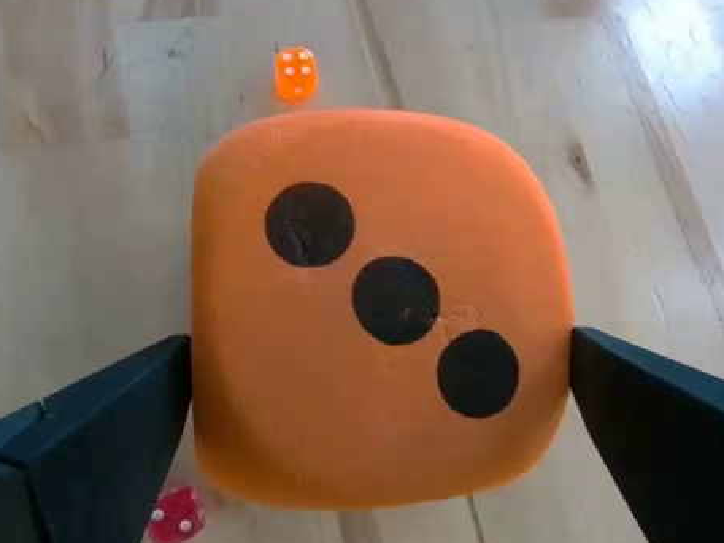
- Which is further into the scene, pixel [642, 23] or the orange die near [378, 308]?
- pixel [642, 23]
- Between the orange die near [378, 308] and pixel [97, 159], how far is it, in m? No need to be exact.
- 0.13 m
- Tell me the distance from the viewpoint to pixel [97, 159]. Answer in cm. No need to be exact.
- 18 cm
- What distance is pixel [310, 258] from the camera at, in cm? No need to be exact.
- 10 cm
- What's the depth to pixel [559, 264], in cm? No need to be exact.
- 11 cm
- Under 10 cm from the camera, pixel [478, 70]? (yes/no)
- no
